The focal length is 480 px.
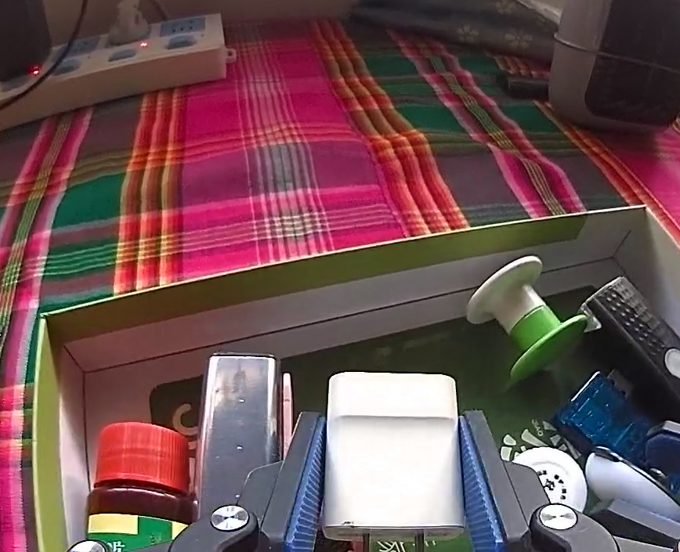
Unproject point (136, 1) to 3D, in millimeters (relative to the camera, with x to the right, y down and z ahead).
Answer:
(-154, -203, 294)

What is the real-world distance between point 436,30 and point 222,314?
1.087 ft

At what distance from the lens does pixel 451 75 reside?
0.326 m

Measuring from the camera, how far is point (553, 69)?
0.281 meters

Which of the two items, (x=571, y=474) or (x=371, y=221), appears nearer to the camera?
(x=571, y=474)

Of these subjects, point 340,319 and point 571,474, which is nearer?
point 571,474

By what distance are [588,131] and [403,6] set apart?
0.196 meters

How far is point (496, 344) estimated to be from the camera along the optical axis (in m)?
0.173

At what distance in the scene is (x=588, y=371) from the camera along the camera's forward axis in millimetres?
166

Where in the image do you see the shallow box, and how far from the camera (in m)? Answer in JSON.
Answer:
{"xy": [64, 352], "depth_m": 0.142}

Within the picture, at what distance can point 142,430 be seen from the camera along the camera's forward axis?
0.118m

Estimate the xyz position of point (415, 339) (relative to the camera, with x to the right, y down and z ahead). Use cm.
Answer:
(2.7, 2.3, 17.3)

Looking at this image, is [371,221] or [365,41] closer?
[371,221]

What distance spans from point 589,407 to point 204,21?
346mm

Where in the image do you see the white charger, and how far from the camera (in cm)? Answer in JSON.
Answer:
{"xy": [392, 453], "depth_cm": 10.4}

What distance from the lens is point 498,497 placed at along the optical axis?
0.258ft

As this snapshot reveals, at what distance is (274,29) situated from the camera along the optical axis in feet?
1.205

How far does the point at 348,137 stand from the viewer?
25.7cm

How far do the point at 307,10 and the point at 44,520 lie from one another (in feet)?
1.357
